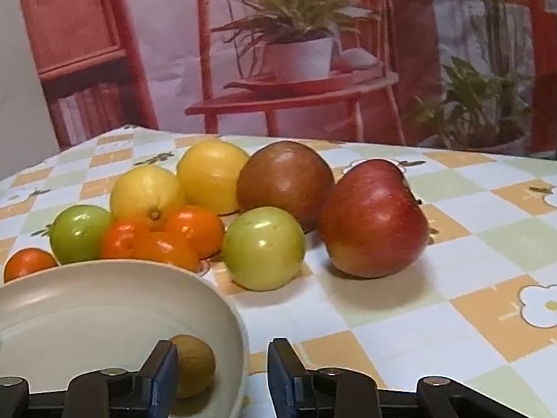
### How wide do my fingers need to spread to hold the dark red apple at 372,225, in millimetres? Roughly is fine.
54

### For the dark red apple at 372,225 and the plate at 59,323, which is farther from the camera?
plate

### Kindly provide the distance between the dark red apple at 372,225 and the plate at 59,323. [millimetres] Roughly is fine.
181

